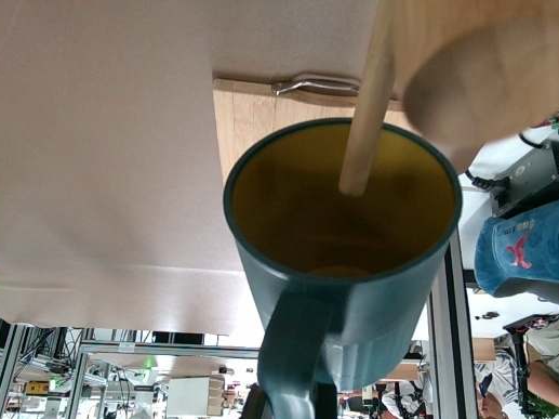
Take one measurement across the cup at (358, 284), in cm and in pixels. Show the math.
Physical size: about 10.7 cm
Edge pixels: (326, 120), (378, 380)
Size in pixels = sqrt((378 - 326)^2 + (380 - 120)^2) = 265 px
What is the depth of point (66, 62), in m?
0.413
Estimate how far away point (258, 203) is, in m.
0.173
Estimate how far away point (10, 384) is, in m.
1.539
